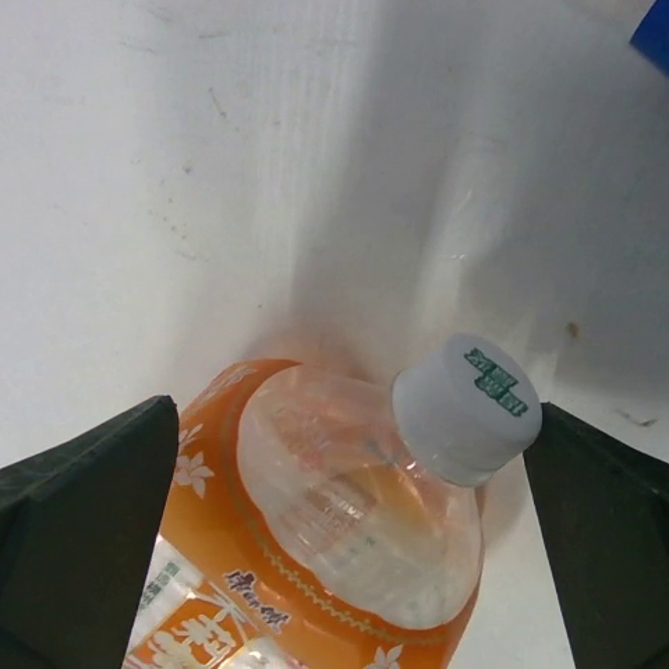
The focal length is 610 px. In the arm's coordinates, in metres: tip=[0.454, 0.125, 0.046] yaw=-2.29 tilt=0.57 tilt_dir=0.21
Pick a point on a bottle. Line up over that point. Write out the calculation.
Bottle: at (319, 544)
Going straight down, the gripper lands at: (403, 344)
Offset right in the image ≈ 0.006 m, after correcting for the viewing angle (in raw pixels, the point is left of the landing spot)
Offset up in the image ≈ -0.022 m
Image right, in the arm's axes = (cos(yaw), sin(yaw)) = (cos(-2.29), sin(-2.29)) = (-0.659, -0.752)
Image up, in the arm's axes = (-sin(yaw), cos(yaw)) = (0.752, -0.659)
Move = offset right · image right + offset up · image up = 0.006 · (-0.659, -0.752) + (-0.022) · (0.752, -0.659) = (-0.020, 0.010) m
New position = tip + move = (0.454, 0.125) + (-0.020, 0.010) = (0.434, 0.135) m
Distance to move = √((-0.020)² + 0.010²) = 0.022 m
Lined up already (within 0.02 m)? 0.022 ≥ 0.02, so no
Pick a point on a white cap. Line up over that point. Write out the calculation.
White cap: at (467, 410)
Going straight down, the gripper lands at: (403, 344)
Offset right in the image ≈ 0.033 m
Offset up in the image ≈ 0.020 m, after correcting for the viewing angle (in raw pixels, the point is below the landing spot)
Image right, in the arm's axes = (cos(yaw), sin(yaw)) = (cos(-2.29), sin(-2.29)) = (-0.659, -0.752)
Image up, in the arm's axes = (-sin(yaw), cos(yaw)) = (0.752, -0.659)
Move = offset right · image right + offset up · image up = 0.033 · (-0.659, -0.752) + 0.020 · (0.752, -0.659) = (-0.007, -0.038) m
New position = tip + move = (0.454, 0.125) + (-0.007, -0.038) = (0.447, 0.087) m
Distance to move = √((-0.007)² + (-0.038)²) = 0.039 m
Lined up already (within 0.02 m)? 0.039 ≥ 0.02, so no
